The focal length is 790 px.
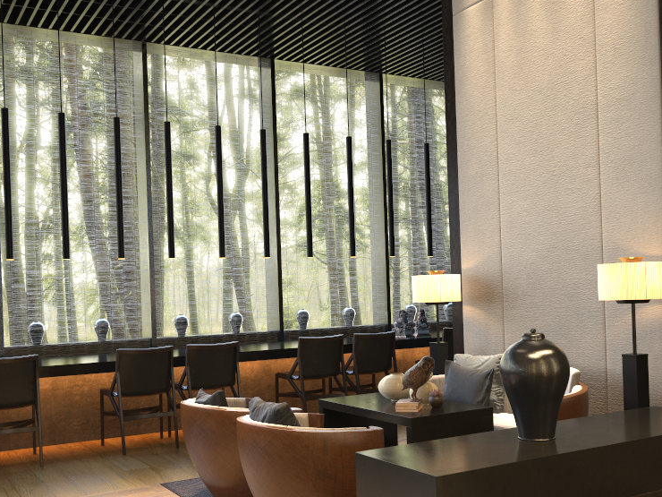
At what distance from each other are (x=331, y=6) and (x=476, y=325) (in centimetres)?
349

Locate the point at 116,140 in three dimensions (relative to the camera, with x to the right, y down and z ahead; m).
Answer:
(-1.91, -0.96, 7.17)

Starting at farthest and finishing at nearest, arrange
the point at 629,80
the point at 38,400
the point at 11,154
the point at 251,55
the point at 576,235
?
1. the point at 251,55
2. the point at 11,154
3. the point at 38,400
4. the point at 576,235
5. the point at 629,80

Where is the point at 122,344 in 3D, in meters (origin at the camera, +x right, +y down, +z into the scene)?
(-2.18, 1.00, 8.29)

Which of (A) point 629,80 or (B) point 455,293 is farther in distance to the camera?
(B) point 455,293

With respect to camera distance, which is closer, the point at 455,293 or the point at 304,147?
the point at 455,293

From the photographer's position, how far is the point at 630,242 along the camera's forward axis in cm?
486

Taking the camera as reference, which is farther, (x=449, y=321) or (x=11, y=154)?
(x=449, y=321)

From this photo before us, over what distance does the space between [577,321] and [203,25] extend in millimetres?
4911

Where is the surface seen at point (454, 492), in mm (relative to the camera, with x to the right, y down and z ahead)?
(460, 907, 2887)

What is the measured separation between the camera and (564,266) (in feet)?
17.5

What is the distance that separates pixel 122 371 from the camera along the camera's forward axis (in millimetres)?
6282

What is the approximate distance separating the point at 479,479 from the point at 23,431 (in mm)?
4100

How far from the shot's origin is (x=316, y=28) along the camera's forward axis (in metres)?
8.40

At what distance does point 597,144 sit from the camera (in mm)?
5109

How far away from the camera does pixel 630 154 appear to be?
4874 millimetres

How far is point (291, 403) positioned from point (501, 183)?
3.24m

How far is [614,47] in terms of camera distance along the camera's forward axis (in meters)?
4.99

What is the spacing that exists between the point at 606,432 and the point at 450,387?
186 cm

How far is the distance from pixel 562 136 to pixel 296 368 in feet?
12.1

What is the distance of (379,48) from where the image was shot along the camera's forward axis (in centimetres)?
905

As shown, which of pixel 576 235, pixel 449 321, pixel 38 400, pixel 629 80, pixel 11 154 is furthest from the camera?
pixel 449 321

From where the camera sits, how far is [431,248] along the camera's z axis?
28.9ft
